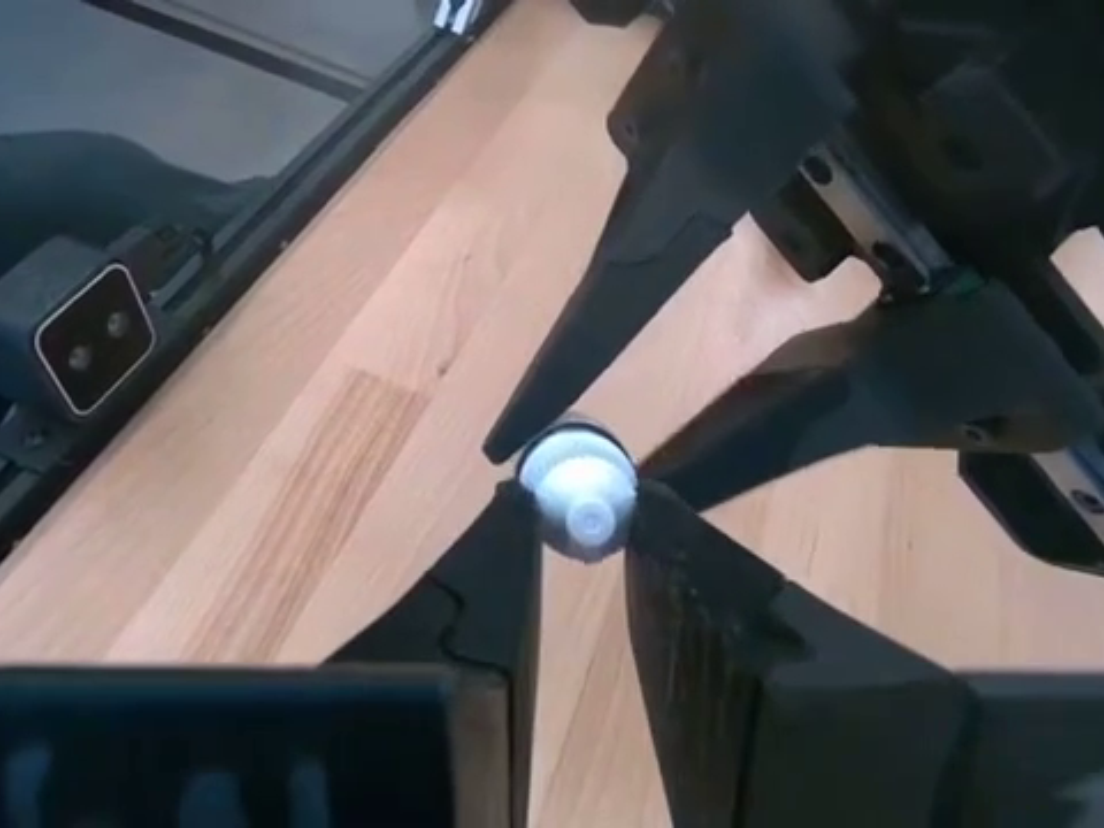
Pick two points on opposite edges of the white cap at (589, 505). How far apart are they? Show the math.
Physical size ≈ 2.1 cm
Endpoints: (557, 427), (609, 552)
Size in pixels = √((609 - 557)² + (552 - 427)²) = 135 px
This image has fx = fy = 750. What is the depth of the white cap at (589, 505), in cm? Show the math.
Depth = focal length · physical size / size in pixels = 750 · 2.1 / 135 = 11.7 cm
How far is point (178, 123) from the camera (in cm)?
149.2
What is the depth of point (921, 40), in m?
0.111
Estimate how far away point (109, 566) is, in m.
0.241
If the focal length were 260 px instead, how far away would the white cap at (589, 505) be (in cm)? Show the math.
Depth = focal length · physical size / size in pixels = 260 · 2.1 / 135 = 4.0 cm
